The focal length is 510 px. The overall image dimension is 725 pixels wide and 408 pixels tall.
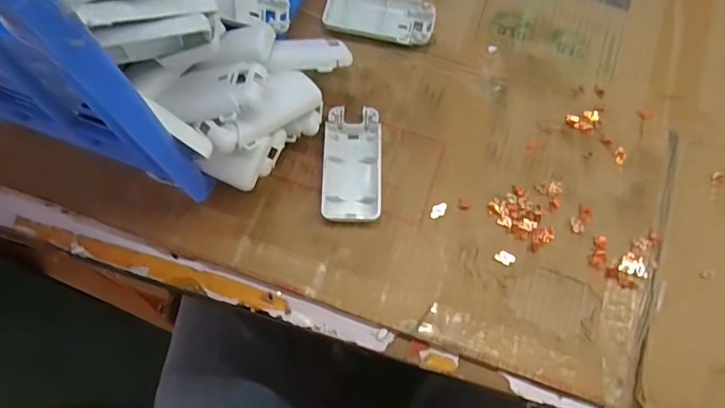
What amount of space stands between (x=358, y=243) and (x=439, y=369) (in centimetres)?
11.1

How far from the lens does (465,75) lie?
44.3 centimetres

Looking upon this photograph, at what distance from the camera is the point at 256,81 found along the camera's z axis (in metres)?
0.340

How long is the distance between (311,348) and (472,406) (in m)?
0.177

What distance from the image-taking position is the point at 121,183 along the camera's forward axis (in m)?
0.405

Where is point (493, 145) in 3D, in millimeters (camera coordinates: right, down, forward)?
(109, -49, 423)

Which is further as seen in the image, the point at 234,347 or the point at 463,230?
the point at 234,347

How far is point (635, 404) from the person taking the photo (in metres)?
0.360

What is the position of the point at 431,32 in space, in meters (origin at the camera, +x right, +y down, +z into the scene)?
(0.060, -0.150, 0.445)

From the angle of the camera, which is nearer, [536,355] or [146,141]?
[146,141]

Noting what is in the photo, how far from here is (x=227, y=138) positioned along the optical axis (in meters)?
0.340

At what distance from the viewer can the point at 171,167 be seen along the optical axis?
337mm

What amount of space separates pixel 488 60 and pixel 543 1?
0.085m

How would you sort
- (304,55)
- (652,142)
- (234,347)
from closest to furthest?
1. (304,55)
2. (652,142)
3. (234,347)

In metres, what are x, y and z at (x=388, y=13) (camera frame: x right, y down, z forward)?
(0.023, -0.170, 0.453)

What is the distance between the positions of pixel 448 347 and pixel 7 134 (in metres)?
0.378

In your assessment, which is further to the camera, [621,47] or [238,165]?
[621,47]

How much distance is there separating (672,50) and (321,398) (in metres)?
0.482

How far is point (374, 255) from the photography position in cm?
39.3

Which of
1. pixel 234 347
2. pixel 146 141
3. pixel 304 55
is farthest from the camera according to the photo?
pixel 234 347

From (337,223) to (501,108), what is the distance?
0.172 meters

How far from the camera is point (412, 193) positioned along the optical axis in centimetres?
40.8

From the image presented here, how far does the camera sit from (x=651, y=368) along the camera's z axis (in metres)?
0.368
